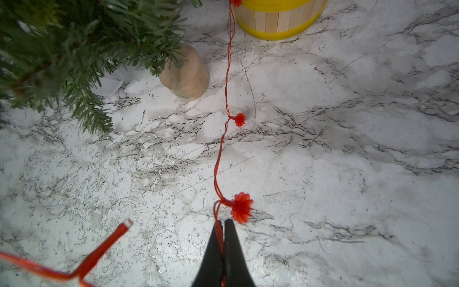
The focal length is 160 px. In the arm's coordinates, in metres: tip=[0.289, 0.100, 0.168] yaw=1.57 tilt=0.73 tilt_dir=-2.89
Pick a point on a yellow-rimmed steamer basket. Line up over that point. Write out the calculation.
Yellow-rimmed steamer basket: pixel (268, 19)
Going straight down, the gripper lands at: (233, 218)
Offset right in the image ≈ 0.044 m
Offset up in the image ≈ 0.248 m
Image right, in the arm's axes = (cos(yaw), sin(yaw)) = (cos(1.57), sin(1.57)) = (0.001, 1.000)
Image up, in the arm's axes = (-sin(yaw), cos(yaw)) = (-1.000, 0.001)
Move = offset right × image right + offset up × image up = 0.044 × (0.001, 1.000) + 0.248 × (-1.000, 0.001) = (-0.248, 0.044) m
Target = tip + move = (0.289, 0.100) + (-0.248, 0.044) = (0.041, 0.144) m
Length of the move = √((-0.248)² + 0.044²) = 0.252 m
Already lined up (within 0.02 m)? 0.252 ≥ 0.02, so no
